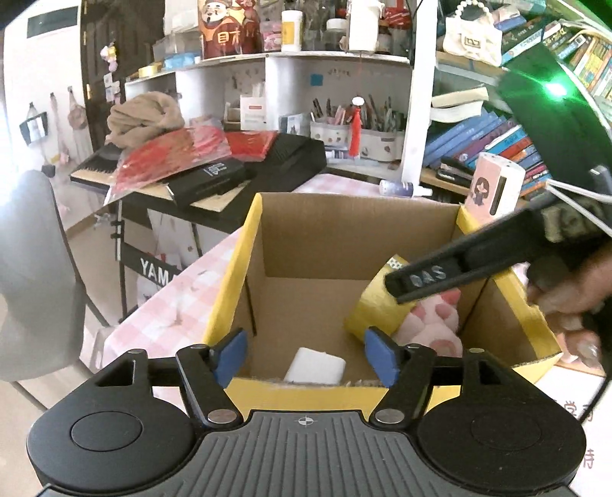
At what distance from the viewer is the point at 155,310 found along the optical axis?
0.315 m

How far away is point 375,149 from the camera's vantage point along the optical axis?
74.1 centimetres

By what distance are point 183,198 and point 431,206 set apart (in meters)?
0.431

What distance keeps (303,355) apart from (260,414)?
0.563ft

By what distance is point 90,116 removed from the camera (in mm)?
1543

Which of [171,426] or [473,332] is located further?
[473,332]

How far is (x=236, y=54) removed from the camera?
0.659 meters

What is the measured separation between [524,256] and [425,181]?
1.856 feet

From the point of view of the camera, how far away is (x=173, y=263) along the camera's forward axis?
1.248 meters

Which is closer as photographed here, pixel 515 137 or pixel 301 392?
pixel 301 392

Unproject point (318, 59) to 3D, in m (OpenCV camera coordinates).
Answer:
(0.035, -0.645, 0.734)

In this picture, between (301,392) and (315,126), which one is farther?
(315,126)

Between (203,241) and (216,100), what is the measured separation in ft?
1.987

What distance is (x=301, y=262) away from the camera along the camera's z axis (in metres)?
0.350

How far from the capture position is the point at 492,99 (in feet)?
1.566

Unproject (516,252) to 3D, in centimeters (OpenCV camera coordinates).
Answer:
(9.0, -0.4, 9.8)

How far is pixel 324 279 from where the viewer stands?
36.6 centimetres

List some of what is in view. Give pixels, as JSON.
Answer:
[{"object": "box", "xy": [245, 275]}]
